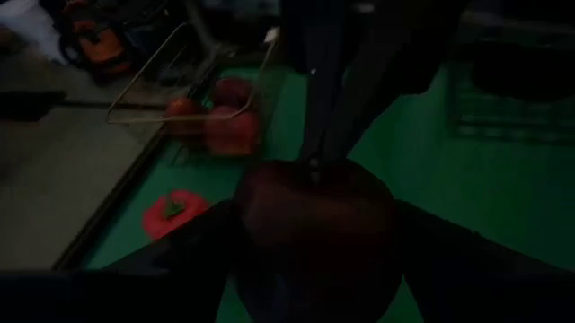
Coming at the apple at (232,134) from the side opposite the gripper: is that from the right or left in the image?
Answer:
Left.
Suppose the photo is turned upside down. Does the apple end up nearer the top than the red pepper at (178,206)?
Answer:
No.
Zoomed in at the top of this image and scrolling down, which of the apple or the red pepper at (178,206) comes into view first?
Answer:
The apple.
Is nudging the apple to the left in the camera frame the way to close the gap between it and the gripper?
Answer:
No.
